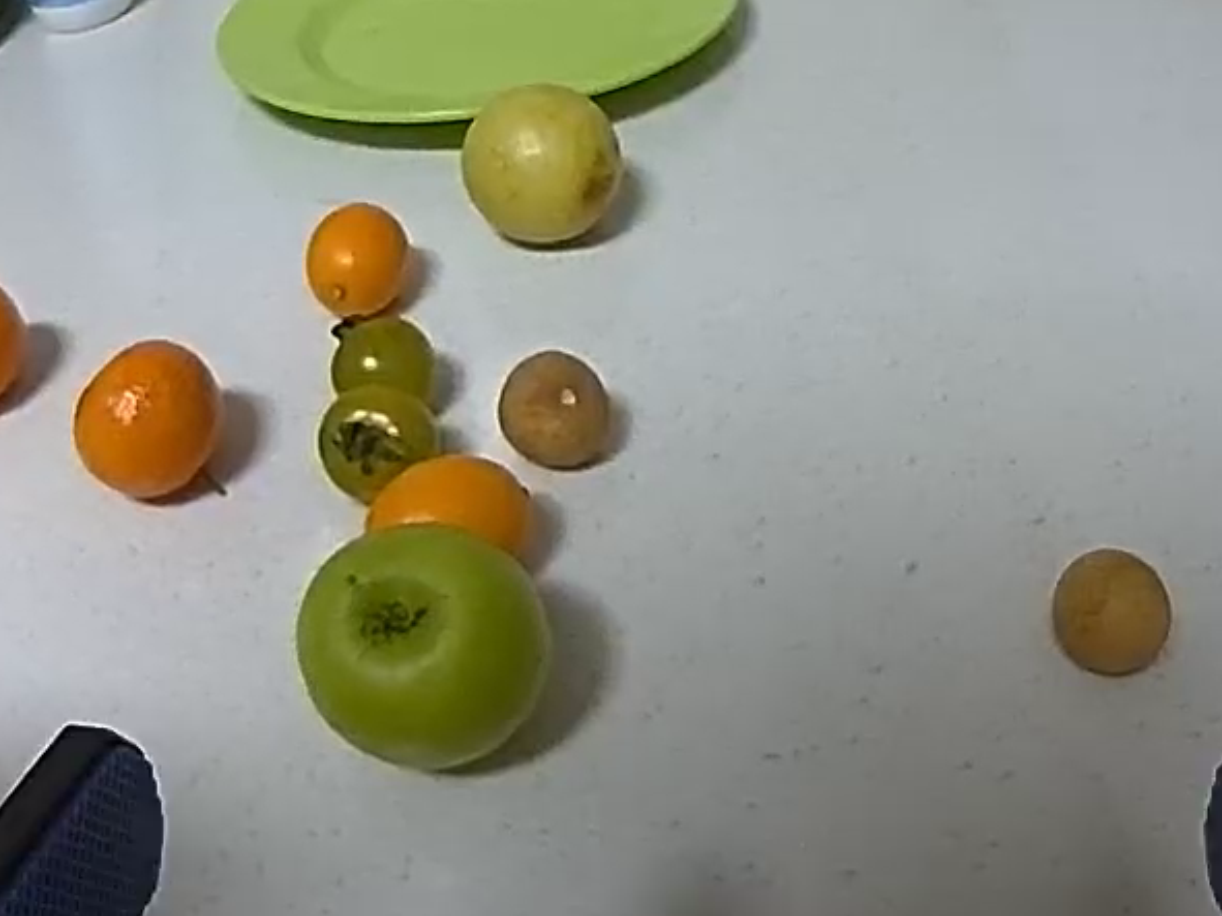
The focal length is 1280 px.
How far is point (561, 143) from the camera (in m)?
0.378
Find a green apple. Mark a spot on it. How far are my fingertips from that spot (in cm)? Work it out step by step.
Where the fingertips would meet: pixel (694, 706), depth ≈ 12.9 cm
Green apple: pixel (418, 627), depth ≈ 23.1 cm
Ahead = object depth - fingertip depth = 23.1 - 12.9 = 10.2 cm
Right of the fingertips ≈ -5.1 cm
Down from the fingertips ≈ 1.4 cm
Total distance = √(ahead² + right² + down²) = √(10.2² + (-5.1)² + 1.4²) = 11.5 cm
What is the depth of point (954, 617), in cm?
28.4
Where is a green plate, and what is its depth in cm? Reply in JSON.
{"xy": [418, 19], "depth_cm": 54.0}
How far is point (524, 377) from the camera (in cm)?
31.6
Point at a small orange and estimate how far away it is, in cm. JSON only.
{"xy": [143, 420], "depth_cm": 29.7}
